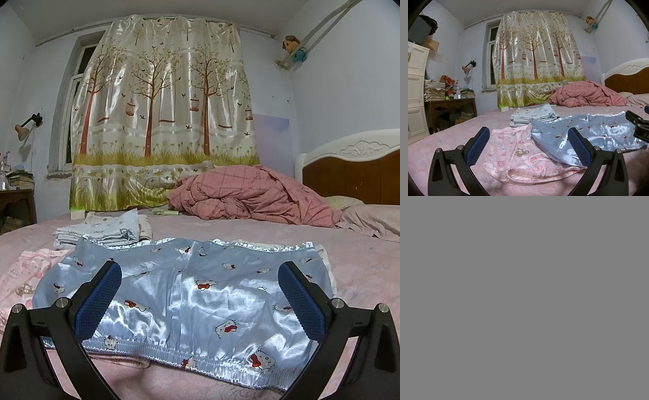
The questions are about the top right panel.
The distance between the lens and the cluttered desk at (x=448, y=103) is 832 millimeters.
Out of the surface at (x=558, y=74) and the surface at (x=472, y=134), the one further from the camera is the surface at (x=558, y=74).
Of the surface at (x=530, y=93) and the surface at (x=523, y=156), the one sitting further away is the surface at (x=530, y=93).
